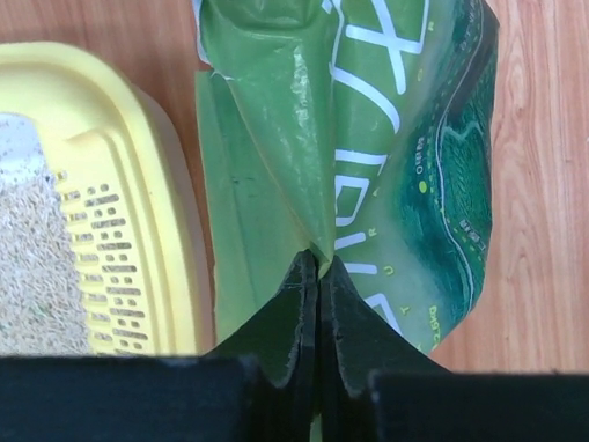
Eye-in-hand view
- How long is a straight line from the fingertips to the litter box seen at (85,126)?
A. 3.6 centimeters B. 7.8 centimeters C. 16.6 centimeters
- C.
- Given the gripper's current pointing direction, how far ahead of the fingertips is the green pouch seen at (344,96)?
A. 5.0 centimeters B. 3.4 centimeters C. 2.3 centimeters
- C.
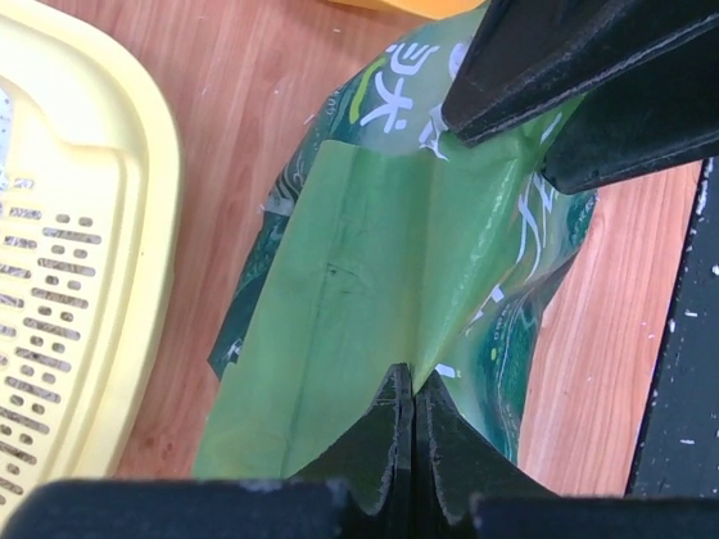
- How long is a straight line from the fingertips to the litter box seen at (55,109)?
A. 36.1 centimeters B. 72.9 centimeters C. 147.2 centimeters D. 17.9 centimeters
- D.
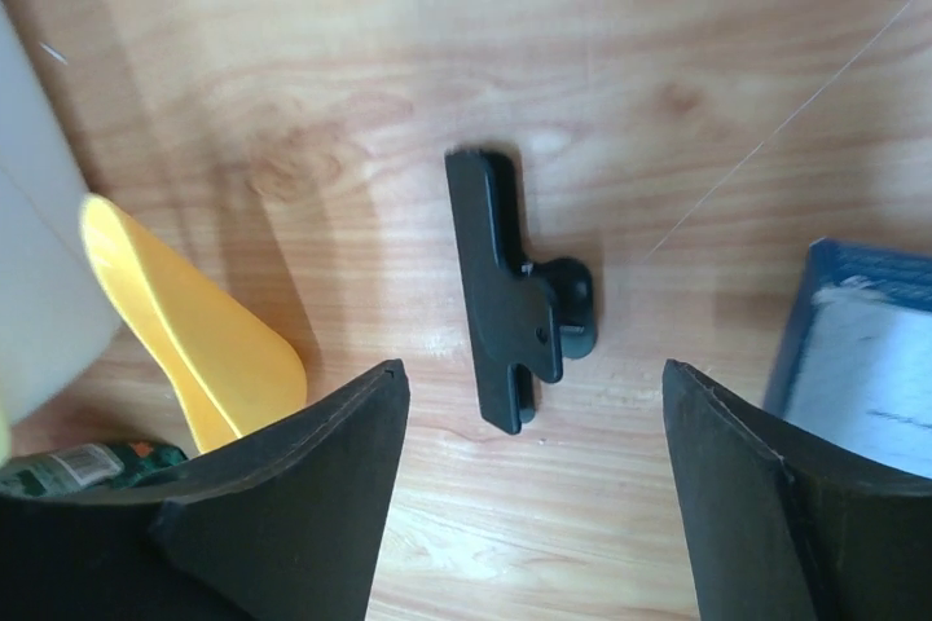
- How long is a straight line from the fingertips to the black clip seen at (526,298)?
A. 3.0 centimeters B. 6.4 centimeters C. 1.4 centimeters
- A.
